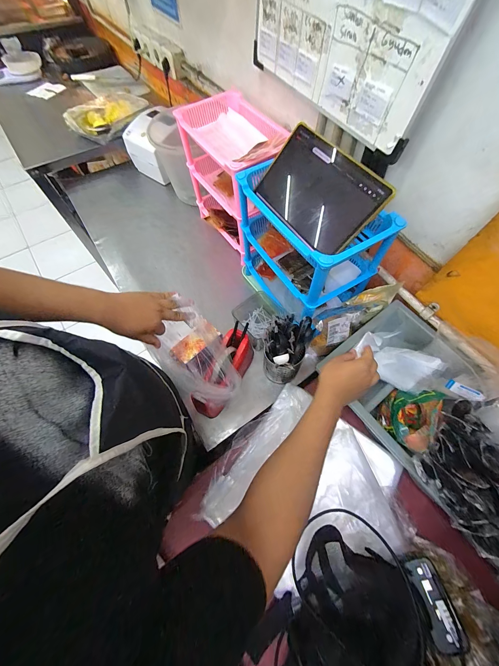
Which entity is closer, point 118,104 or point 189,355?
point 189,355

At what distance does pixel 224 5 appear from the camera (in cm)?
61.2

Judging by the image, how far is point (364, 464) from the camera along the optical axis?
0.538 metres

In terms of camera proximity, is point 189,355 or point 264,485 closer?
point 264,485

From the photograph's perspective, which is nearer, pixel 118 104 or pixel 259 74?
pixel 259 74

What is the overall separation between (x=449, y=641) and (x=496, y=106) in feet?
2.622

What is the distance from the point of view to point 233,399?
67.5 cm

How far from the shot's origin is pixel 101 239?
0.900 metres

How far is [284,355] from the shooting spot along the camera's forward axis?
1.634 ft

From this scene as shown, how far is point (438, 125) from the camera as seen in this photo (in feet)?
1.338

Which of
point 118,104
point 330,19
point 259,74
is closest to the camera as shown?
point 330,19

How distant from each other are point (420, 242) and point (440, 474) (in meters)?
0.464

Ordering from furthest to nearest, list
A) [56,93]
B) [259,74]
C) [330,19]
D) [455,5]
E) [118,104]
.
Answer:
[56,93] → [118,104] → [259,74] → [330,19] → [455,5]

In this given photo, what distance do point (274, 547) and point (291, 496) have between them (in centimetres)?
5.6

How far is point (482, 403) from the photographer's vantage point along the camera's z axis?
0.518 metres

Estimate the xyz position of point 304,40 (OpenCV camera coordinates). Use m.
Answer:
(0.111, -0.595, 0.481)

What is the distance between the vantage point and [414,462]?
463 mm

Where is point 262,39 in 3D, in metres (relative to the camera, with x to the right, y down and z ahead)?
(0.031, -0.683, 0.554)

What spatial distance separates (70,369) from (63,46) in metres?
1.903

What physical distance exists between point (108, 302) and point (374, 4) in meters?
0.633

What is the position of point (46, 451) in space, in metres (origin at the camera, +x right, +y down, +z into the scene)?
(-0.160, 0.092, 0.220)

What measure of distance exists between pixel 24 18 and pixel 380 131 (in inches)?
83.33

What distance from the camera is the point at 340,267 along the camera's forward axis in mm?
634
